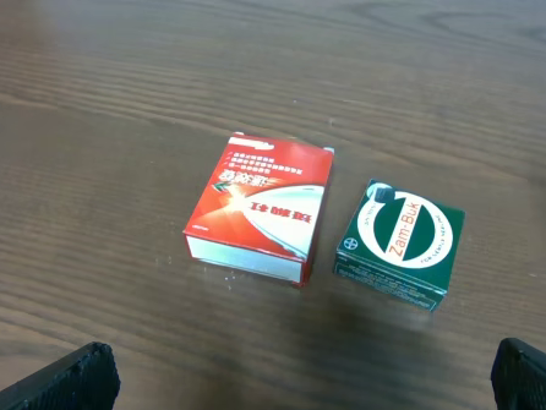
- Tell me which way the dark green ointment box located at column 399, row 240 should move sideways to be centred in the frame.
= left
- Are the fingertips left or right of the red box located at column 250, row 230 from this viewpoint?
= right
